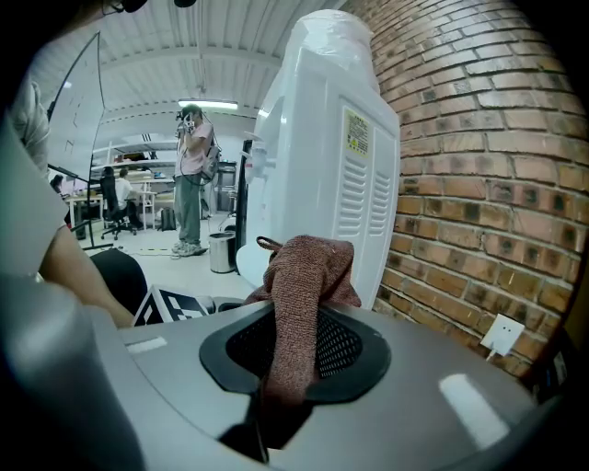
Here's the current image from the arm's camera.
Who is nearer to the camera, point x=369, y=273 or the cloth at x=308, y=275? The cloth at x=308, y=275
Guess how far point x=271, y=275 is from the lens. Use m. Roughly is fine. 0.10 m
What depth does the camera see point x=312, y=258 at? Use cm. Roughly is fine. 9 cm
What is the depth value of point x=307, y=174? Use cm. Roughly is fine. 16 cm
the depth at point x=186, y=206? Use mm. 1168 mm
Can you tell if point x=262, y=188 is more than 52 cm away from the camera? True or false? False
